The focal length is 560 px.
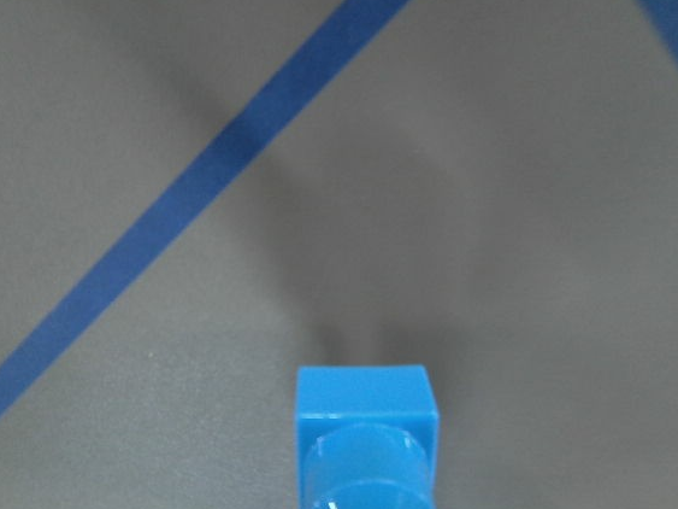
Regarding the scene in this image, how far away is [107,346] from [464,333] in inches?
4.56

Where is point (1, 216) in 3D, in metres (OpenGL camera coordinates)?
(-0.103, 0.012, -0.168)

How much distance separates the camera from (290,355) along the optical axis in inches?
7.19

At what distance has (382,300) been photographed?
0.17 m

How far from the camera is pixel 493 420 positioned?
0.19 metres

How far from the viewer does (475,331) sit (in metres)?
0.18

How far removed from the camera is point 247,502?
8.07 inches

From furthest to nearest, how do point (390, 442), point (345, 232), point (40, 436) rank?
1. point (40, 436)
2. point (345, 232)
3. point (390, 442)

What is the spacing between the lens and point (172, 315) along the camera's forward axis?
178mm

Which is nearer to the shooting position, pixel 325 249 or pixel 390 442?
pixel 390 442

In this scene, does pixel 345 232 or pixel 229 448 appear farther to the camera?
pixel 229 448

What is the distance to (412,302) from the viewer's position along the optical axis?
0.17 m

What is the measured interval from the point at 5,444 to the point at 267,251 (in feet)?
0.39

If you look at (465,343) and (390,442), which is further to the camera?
(465,343)

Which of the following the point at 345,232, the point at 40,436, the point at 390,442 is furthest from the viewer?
the point at 40,436

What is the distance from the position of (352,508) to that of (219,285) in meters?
0.08

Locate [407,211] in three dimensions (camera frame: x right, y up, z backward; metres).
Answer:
(0.020, 0.013, -0.166)

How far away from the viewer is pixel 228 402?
0.624 ft

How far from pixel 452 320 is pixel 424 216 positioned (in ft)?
0.12

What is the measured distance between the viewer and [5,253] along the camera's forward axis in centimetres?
17.1

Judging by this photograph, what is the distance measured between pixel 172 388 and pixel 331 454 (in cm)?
7.7

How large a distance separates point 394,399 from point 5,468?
148 mm

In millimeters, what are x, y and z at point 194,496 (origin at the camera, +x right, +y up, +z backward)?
(-53, -89, -203)
